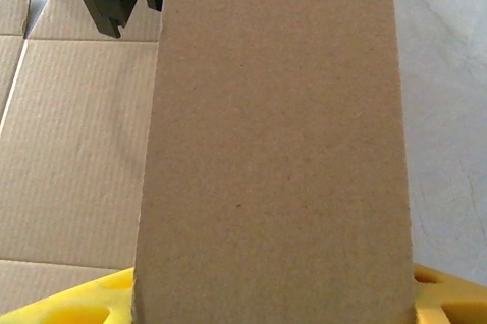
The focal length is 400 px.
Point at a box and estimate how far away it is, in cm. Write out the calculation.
Location: (275, 264)
Endpoints: (150, 133), (402, 133)
Size in the image = 402 - 150 = 252 px
Real size ≈ 4.8 cm
Distance from the camera = focal length · real size / size in the image = 400 · 4.8 / 252 = 7.6 cm
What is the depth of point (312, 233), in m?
0.071
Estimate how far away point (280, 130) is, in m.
0.076
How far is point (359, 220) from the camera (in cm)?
7.1
